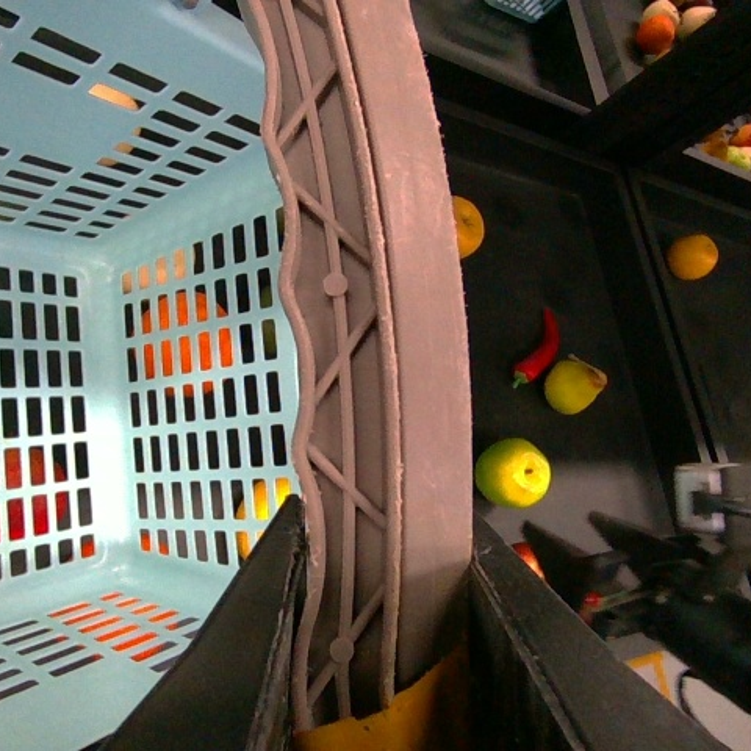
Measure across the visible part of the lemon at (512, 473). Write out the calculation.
Actual size ~ 7.7 cm
Edge pixels: (512, 438), (512, 506)
Size in the image = 506 - 438 = 68 px
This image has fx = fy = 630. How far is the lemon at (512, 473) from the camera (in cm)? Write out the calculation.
Distance = focal length * actual size / size in the image = 630 * 7.7 / 68 = 71.3 cm
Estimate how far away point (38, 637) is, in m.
0.291
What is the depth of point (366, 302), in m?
0.082
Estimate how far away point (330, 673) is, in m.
0.080
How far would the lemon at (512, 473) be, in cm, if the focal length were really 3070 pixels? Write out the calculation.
Distance = focal length * actual size / size in the image = 3070 * 7.7 / 68 = 347.6 cm
